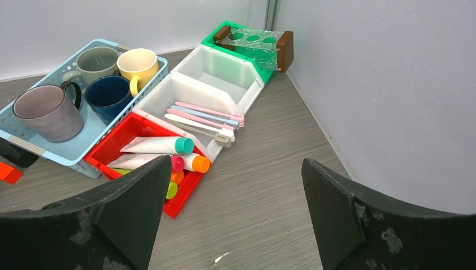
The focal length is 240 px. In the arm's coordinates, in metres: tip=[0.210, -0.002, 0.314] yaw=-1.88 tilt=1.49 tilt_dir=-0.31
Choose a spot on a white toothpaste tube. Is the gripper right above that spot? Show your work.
White toothpaste tube: pixel (172, 145)
Going straight down, the gripper lands at: (235, 252)
Offset right in the image ≈ -0.105 m
Offset up in the image ≈ 0.144 m
Image right, in the arm's axes = (cos(yaw), sin(yaw)) = (cos(-1.88), sin(-1.88)) = (-0.304, -0.953)
Image up, in the arm's axes = (-sin(yaw), cos(yaw)) = (0.953, -0.304)
Move = offset right * image right + offset up * image up = -0.105 * (-0.304, -0.953) + 0.144 * (0.953, -0.304) = (0.169, 0.056) m
Goal = tip + move = (0.210, -0.002) + (0.169, 0.056) = (0.379, 0.054) m
Distance to move = sqrt(0.169^2 + 0.056^2) = 0.178 m
Lined up (within 0.02 m)? 0.178 >= 0.02, so no
